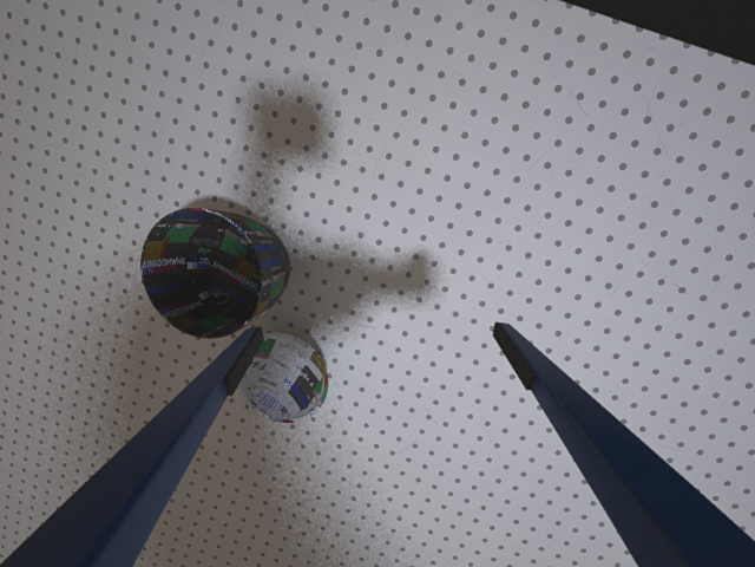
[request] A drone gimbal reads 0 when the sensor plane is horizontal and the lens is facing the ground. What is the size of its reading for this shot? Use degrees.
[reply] 12 deg
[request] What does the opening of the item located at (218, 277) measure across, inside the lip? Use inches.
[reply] 3 inches
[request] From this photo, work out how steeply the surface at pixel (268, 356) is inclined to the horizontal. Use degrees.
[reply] 33 deg
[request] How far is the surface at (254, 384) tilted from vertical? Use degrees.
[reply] 47 deg
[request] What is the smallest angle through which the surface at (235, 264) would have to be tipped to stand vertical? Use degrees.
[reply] 90 deg
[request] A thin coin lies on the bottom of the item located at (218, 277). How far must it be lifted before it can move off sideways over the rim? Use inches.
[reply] 2 inches
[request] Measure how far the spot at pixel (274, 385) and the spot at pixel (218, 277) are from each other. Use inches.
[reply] 4 inches
